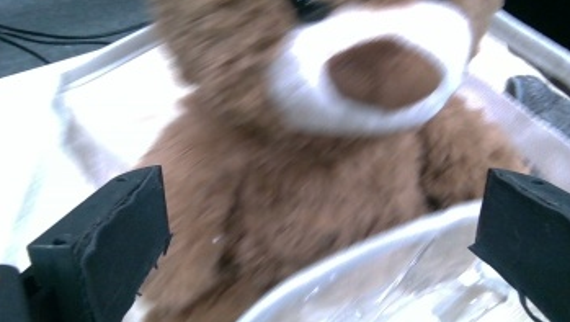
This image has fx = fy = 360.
- Depth estimate for the surface at (61, 144), please.
- 0.337 m.
- Report the point-to-point distance between the surface at (66, 79) and the surface at (23, 100).
- 0.045 m.
- Estimate the real-world distance between the surface at (503, 313) and the surface at (51, 15).
- 1.608 m.
